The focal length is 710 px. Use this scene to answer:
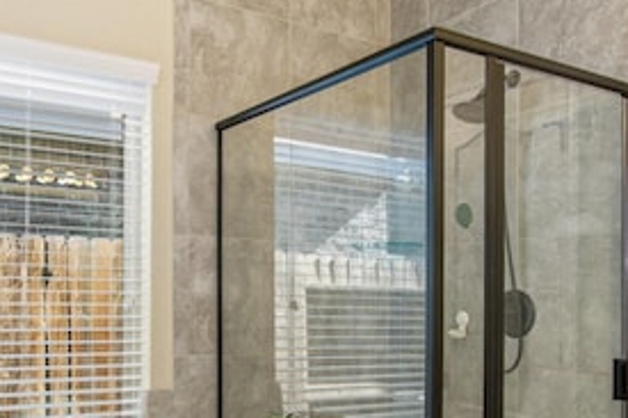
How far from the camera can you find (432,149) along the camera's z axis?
1861 millimetres

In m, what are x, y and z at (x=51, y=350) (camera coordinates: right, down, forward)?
(-0.90, 0.49, 2.33)

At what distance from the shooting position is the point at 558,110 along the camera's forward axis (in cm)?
219

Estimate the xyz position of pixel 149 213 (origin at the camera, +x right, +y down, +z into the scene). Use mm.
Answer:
(-605, 22, 2572)

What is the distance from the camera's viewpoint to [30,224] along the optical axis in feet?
7.67

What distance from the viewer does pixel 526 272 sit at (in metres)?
2.07

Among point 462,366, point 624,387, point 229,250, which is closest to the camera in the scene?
point 462,366

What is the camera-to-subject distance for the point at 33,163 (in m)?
2.38

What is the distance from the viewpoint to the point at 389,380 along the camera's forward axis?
1.99 metres

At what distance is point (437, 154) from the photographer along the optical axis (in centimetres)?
186

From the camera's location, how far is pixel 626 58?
94.9 inches

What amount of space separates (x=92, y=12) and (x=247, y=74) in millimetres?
636

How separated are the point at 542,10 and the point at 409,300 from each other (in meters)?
1.33

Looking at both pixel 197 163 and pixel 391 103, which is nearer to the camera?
pixel 391 103

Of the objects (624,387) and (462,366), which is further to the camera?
(624,387)

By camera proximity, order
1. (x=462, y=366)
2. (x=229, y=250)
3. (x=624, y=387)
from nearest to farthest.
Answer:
(x=462, y=366) < (x=624, y=387) < (x=229, y=250)

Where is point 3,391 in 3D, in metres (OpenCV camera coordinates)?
(-1.03, 0.61, 2.23)

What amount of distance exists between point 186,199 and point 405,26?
131 centimetres

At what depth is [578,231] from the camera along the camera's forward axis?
2.24 m

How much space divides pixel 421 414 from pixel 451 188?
0.59 meters

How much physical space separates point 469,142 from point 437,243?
0.29 meters

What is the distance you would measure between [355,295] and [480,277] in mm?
396

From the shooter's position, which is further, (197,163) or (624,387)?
(197,163)
